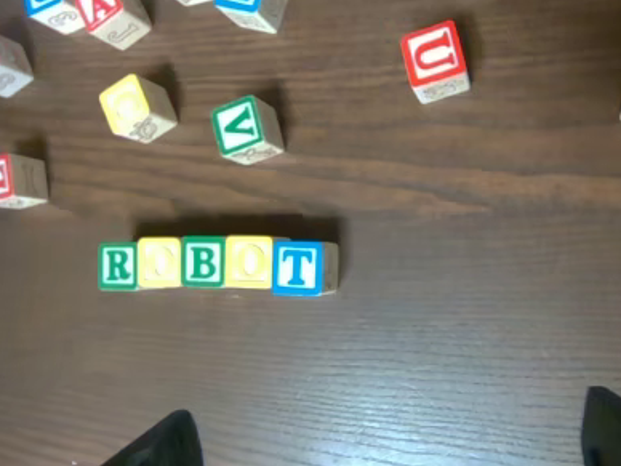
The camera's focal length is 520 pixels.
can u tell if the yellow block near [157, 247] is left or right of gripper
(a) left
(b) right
a

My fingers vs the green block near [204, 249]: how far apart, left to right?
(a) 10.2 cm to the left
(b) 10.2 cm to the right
a

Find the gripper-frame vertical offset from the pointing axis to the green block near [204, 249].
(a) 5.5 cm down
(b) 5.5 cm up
a

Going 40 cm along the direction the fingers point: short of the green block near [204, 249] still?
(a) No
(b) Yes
a

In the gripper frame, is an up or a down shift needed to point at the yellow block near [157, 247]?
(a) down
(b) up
a

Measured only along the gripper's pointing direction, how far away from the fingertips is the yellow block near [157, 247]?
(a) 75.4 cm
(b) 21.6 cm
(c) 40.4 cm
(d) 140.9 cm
b

